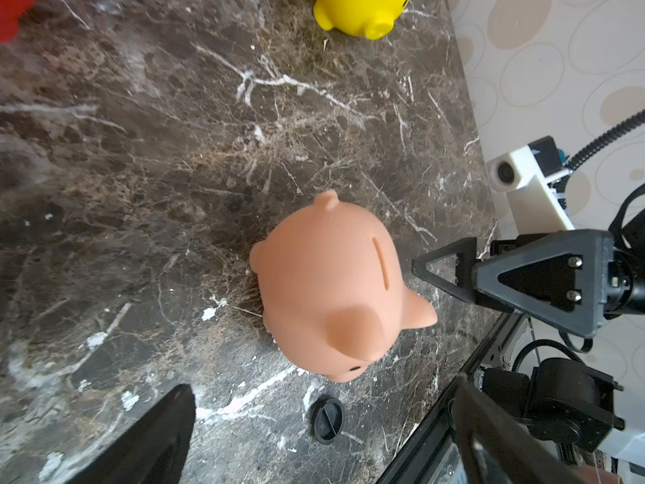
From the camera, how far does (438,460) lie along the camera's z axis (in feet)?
1.165

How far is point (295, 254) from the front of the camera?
16.6 cm

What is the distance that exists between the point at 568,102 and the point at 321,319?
0.656 m

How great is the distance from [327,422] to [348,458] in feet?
0.157

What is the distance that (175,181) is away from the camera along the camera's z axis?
0.654 ft

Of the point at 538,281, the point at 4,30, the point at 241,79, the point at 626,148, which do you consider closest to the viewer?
the point at 4,30

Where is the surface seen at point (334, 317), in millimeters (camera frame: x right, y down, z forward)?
(7, 41, 159)

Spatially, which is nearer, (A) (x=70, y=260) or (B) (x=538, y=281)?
(A) (x=70, y=260)

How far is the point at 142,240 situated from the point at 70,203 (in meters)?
0.040

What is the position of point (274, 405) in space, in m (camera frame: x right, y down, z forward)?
(-0.039, 0.125, 0.226)

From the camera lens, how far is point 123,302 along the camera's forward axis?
172 mm

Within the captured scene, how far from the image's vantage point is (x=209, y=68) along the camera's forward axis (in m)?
0.227

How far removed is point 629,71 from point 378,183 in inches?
19.62

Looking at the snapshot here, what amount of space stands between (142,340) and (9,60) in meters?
0.164

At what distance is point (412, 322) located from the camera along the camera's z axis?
18.2 centimetres

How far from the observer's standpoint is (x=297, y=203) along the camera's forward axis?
26.5 centimetres

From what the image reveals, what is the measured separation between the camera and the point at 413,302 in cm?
18.6

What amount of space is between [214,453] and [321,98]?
31.4 cm

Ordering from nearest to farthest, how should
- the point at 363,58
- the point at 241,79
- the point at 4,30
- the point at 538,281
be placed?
the point at 4,30 < the point at 538,281 < the point at 241,79 < the point at 363,58

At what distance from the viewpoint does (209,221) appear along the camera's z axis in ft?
0.693

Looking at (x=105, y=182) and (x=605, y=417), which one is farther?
(x=605, y=417)

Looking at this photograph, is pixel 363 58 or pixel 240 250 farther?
pixel 363 58

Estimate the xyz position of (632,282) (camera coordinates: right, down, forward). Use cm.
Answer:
(23.9, 3.0, 21.4)
